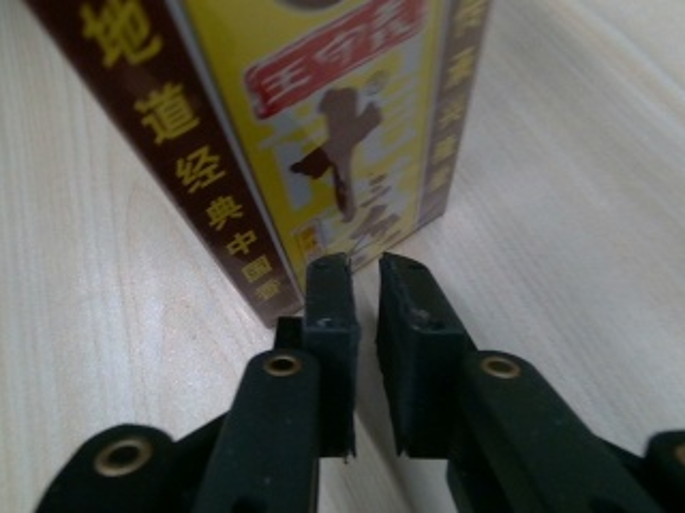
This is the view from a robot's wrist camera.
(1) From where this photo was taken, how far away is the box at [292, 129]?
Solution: Approximately 70 millimeters.
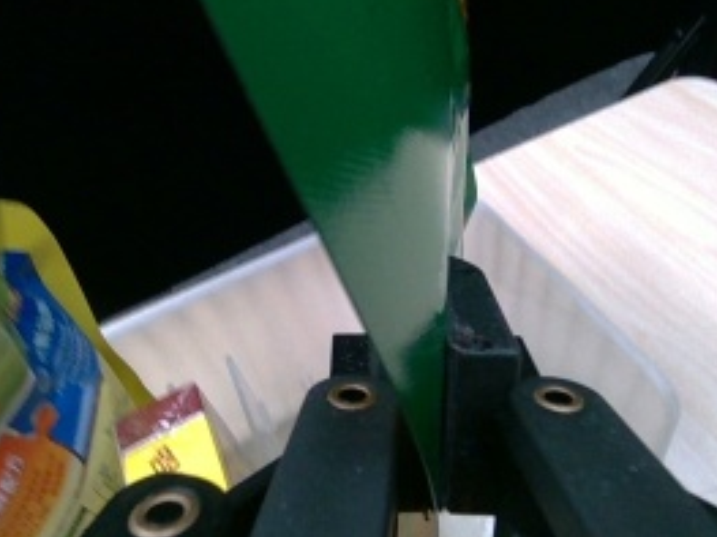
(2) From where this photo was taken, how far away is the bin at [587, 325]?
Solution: Approximately 200 millimeters.
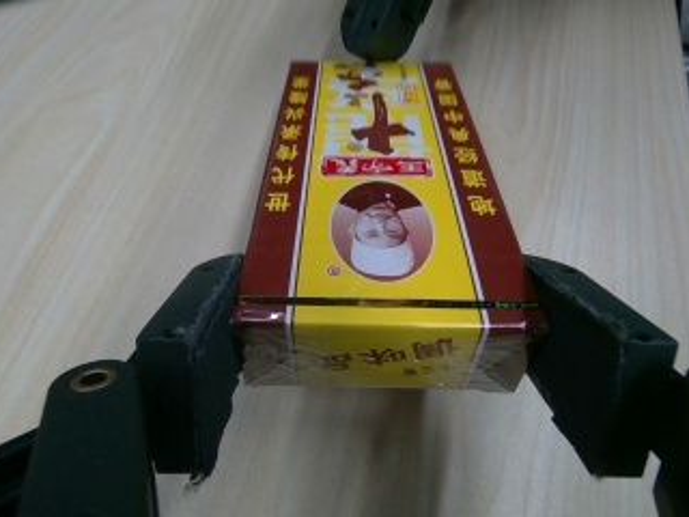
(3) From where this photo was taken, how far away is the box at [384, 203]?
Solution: Approximately 97 millimeters.
